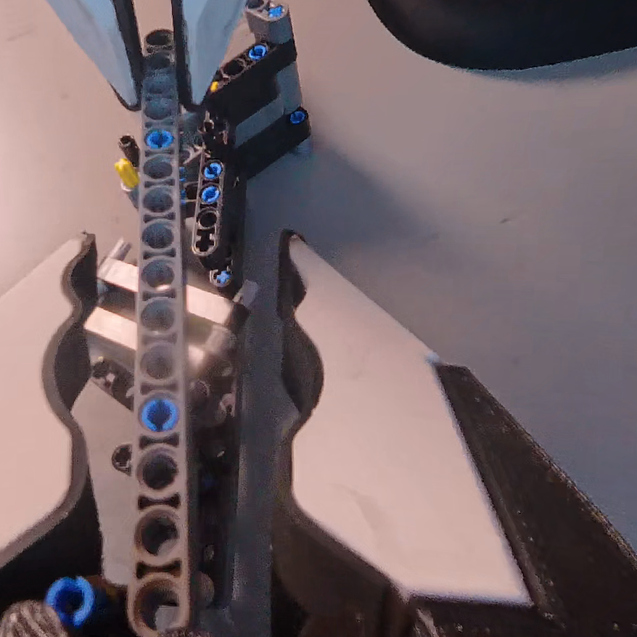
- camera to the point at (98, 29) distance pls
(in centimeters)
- around 10.2 cm
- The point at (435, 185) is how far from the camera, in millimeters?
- around 211 mm
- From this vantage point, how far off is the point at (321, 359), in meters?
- around 0.099 m
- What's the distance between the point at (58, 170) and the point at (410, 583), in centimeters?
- around 18.3 cm
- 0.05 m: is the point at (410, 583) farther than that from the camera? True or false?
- true
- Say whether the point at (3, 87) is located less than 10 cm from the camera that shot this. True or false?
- false
